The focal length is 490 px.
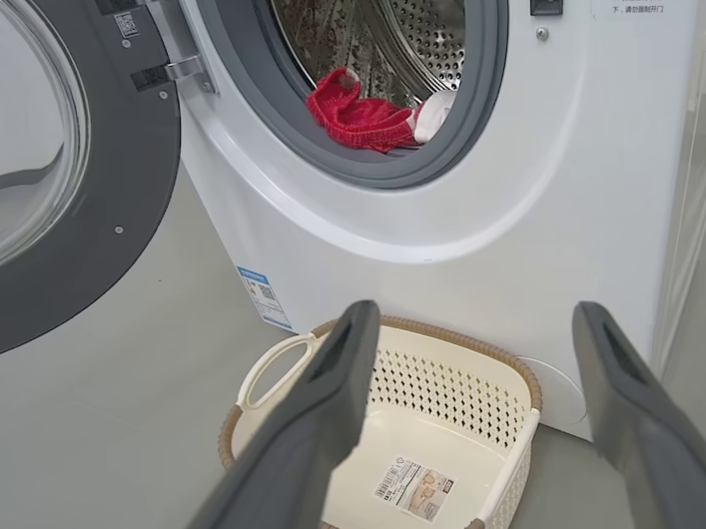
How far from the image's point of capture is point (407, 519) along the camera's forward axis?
53.2cm

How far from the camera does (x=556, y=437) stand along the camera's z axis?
1.823 feet

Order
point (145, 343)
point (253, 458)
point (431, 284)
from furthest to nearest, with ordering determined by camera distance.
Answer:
point (145, 343) > point (431, 284) > point (253, 458)

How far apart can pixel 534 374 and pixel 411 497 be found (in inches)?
7.93

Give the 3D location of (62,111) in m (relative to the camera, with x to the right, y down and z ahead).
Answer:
(-0.269, -0.144, 0.525)

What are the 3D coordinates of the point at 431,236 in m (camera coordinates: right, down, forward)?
(0.081, -0.030, 0.506)

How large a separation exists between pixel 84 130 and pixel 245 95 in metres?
0.156

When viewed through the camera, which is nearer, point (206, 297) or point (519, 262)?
point (519, 262)

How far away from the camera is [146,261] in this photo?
1226 mm

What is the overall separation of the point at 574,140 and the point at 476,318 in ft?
0.774

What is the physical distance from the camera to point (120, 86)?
547mm

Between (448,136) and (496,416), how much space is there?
0.324m

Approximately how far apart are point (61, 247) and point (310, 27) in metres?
0.394

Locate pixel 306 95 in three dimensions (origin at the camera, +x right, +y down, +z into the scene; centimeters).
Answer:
(-5.3, -19.9, 60.5)

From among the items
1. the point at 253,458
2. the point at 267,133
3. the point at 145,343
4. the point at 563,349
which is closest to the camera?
the point at 253,458

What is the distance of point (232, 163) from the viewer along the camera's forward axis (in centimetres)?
63.6

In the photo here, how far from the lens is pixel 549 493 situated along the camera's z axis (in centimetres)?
50.6

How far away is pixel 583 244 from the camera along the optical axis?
37.2 cm

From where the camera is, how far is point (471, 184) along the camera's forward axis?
438mm

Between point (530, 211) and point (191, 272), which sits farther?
point (191, 272)

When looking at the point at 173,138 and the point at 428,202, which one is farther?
the point at 173,138

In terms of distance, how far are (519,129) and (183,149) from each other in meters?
0.467

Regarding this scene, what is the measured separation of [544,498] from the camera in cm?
50.5
